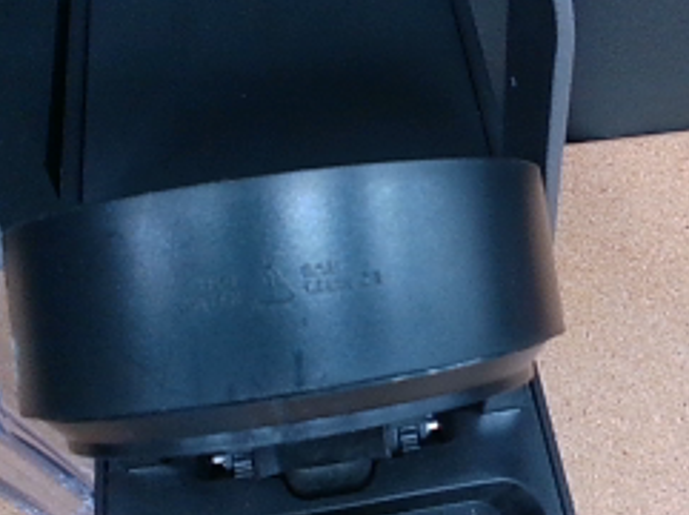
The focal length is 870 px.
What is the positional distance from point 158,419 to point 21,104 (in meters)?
0.146

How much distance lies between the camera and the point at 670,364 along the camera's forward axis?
518mm

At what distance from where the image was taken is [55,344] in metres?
0.145

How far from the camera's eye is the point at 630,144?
1.960ft

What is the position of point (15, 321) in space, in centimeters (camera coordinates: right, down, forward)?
(-5.7, 1.1, 15.7)

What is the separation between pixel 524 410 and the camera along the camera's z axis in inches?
9.13

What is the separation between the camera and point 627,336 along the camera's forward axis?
529mm

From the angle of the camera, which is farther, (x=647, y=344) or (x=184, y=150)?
(x=647, y=344)

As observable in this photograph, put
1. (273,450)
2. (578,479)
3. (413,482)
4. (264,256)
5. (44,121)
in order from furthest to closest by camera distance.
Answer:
(578,479) → (44,121) → (413,482) → (273,450) → (264,256)

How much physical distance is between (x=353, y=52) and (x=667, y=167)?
0.399 meters

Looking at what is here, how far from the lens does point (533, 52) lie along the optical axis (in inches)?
6.94

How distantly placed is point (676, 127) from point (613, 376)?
192 mm

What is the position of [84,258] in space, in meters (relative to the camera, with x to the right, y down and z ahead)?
(-0.041, 0.000, 0.140)

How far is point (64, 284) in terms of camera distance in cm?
14.3

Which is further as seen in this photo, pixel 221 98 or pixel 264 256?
pixel 221 98

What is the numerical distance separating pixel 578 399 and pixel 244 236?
41.8cm

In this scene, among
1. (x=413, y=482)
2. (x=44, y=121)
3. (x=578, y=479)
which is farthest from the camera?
(x=578, y=479)

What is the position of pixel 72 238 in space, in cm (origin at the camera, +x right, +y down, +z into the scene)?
(-4.3, -0.3, 14.1)

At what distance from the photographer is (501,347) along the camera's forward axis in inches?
5.61

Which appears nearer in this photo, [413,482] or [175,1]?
[413,482]

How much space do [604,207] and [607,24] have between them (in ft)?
0.428

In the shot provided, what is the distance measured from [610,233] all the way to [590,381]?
10.5cm

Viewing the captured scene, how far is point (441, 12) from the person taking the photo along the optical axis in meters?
0.257
